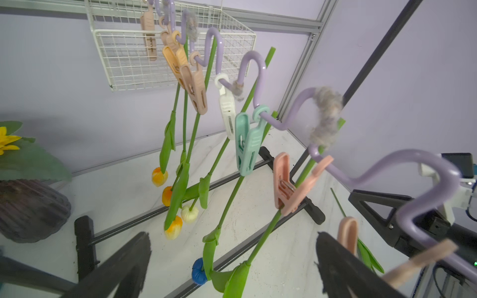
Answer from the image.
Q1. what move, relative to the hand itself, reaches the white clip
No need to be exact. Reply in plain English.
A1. The arm brings its fingertips to the white clip by translating the gripper 0.01 m to the left, 0.05 m up and 0.10 m forward.

